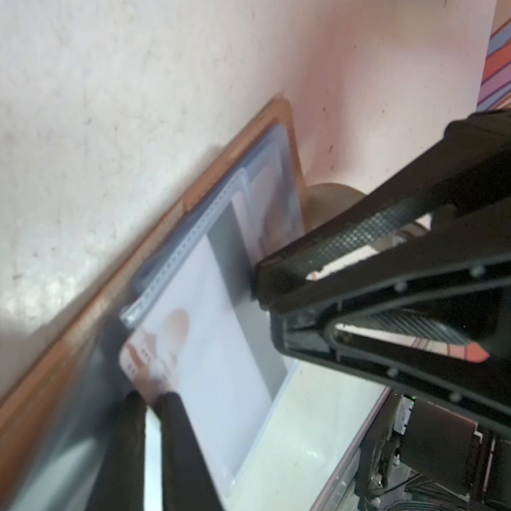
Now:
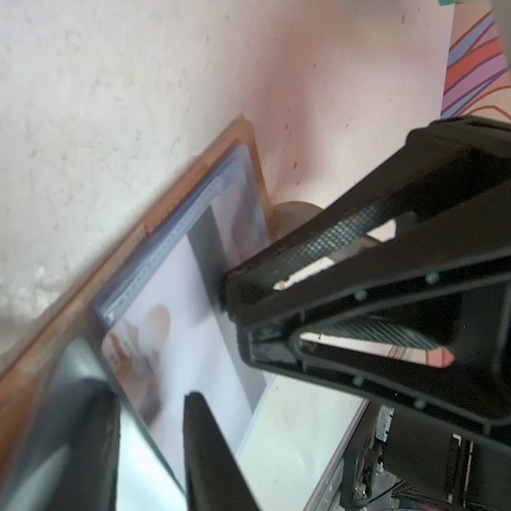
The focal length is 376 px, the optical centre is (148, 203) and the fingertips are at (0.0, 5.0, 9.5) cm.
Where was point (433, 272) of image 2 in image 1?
[479, 265]
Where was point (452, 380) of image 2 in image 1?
[490, 375]
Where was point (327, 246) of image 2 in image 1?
[363, 237]
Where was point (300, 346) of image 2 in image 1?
[335, 336]
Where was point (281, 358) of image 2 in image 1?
[315, 347]
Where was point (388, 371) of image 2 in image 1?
[424, 363]
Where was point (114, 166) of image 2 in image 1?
[161, 138]
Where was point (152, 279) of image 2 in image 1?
[188, 256]
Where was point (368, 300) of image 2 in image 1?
[408, 292]
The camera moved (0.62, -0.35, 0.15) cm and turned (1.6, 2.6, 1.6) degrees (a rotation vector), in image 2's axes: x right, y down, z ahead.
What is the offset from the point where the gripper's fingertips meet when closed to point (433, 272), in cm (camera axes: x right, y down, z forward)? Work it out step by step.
Same point in image 1: (479, 265)
Lens distortion: small
Without the rotation = (479, 265) rotated by (-1.6, -2.6, -1.6) degrees = (453, 265)
Parallax in x = 453 - 433 = 20 px
Pixels from centre = 453 - 148 = 305 px
Depth = (focal length × move right - pixels from centre × move ahead) / parallax = (376 × 0.62 - 305 × 0.15) / 20 = (233.12 - 45.75) / 20 = 187.37 / 20 = 9.4 cm
Right of the camera = (x - centre x) × depth / focal length = (433 - 148) × 9.4 / 376 = 7.1 cm
Down from the camera = (y - centre y) × depth / focal length = (272 - 203) × 9.4 / 376 = 1.7 cm
From the fingertips = (right, down, depth) - fingertips = (7.1, 1.7, 9.4) - (0.0, 5.0, 9.5) = (7.1, -3.3, -0.1) cm
Would closing now pinch that exact spot? no
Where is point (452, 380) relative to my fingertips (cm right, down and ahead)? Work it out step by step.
Same point in image 1: (490, 375)
Lens distortion: small
Without the rotation = (490, 375) rotated by (-1.6, -2.6, -1.6) degrees = (469, 372)
Parallax in x = 469 - 452 = 17 px
Pixels from centre = 469 - 148 = 321 px
Depth = (focal length × move right - pixels from centre × move ahead) / parallax = (376 × 0.62 - 321 × 0.15) / 17 = (233.12 - 48.15) / 17 = 184.97 / 17 = 10.9 cm
Right of the camera ≈ 8.8 cm
Down from the camera ≈ 4.8 cm
From the fingertips = (right, down, depth) - fingertips = (8.8, 4.8, 10.9) - (0.0, 5.0, 9.5) = (8.8, -0.2, 1.4) cm
Would closing now pinch that exact spot? no
